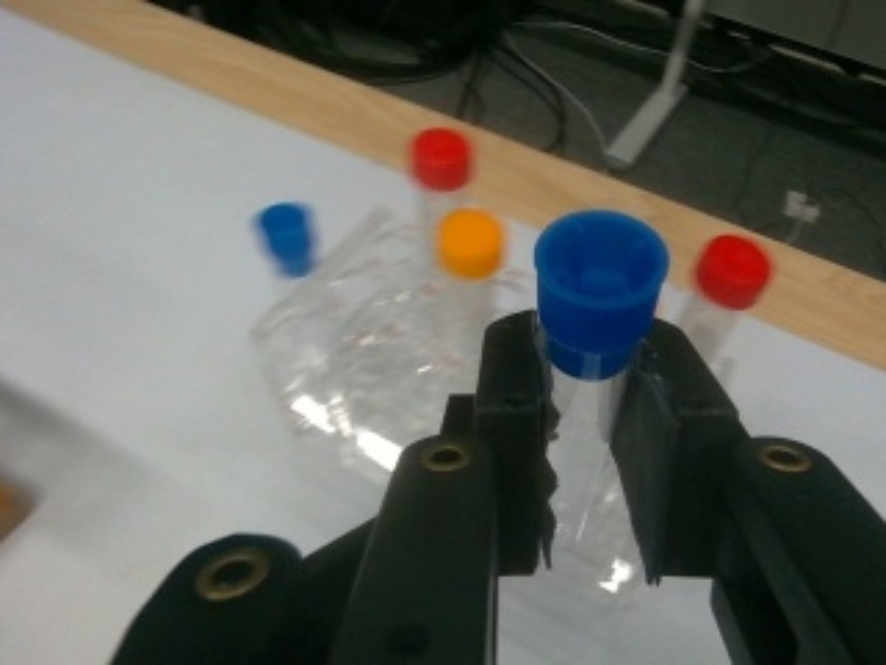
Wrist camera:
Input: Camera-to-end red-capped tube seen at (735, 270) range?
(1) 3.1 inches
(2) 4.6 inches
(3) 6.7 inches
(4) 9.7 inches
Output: 3
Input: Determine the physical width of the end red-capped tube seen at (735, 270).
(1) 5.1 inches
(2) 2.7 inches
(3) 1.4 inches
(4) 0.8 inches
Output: 4
